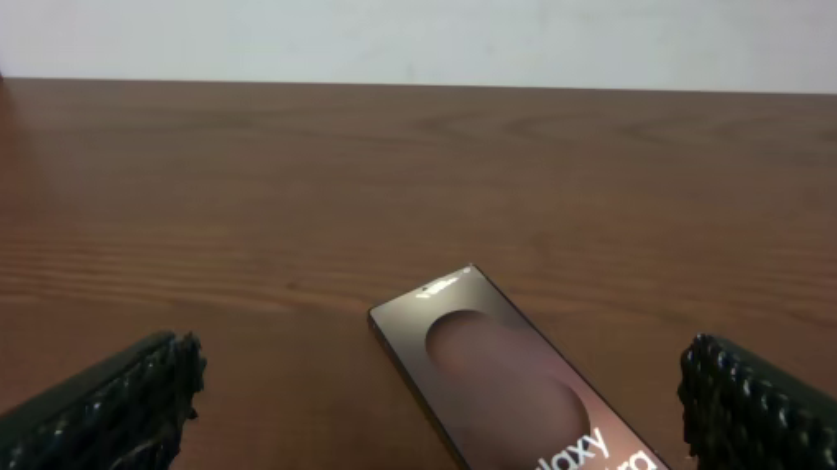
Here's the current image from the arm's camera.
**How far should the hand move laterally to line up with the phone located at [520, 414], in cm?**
3.8cm to the right

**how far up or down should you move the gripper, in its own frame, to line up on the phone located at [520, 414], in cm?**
14.4cm down

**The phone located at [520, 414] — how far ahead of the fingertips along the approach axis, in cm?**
10.9cm

